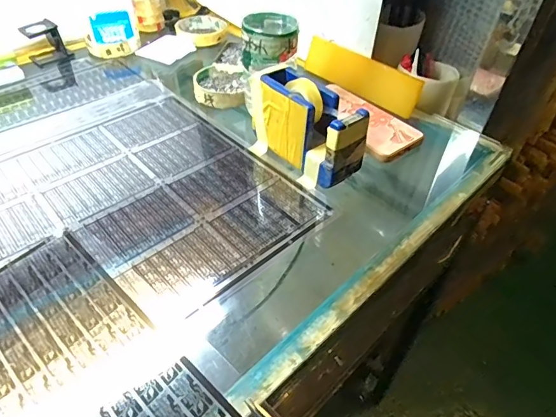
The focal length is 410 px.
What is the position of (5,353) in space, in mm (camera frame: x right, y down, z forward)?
(-194, 103, 291)

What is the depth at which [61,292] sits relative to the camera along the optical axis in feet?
1.066

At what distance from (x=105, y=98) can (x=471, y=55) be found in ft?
1.671

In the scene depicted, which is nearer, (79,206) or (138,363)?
(138,363)

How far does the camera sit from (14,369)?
11.13 inches

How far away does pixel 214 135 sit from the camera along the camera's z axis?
0.494m

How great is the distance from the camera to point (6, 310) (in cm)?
31.4

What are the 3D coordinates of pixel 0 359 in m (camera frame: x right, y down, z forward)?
(-0.196, 0.106, 0.288)

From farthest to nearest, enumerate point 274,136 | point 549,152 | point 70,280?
point 549,152
point 274,136
point 70,280

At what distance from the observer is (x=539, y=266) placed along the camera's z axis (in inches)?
48.29

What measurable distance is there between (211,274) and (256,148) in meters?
0.186

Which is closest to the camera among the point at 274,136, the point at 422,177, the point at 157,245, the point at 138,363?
the point at 138,363

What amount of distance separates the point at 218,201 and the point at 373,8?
1.072ft

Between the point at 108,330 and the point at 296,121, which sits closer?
the point at 108,330

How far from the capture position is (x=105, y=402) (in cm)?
26.6

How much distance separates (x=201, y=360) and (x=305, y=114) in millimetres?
242

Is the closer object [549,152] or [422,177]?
[422,177]

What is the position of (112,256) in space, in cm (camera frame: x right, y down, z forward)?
(-14.4, 4.2, 35.4)

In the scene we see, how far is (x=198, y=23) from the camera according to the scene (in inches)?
29.07

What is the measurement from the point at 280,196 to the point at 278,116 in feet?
0.283

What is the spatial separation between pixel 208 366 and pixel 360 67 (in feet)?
1.478

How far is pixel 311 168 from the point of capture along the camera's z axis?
0.430 m

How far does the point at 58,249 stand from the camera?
352mm
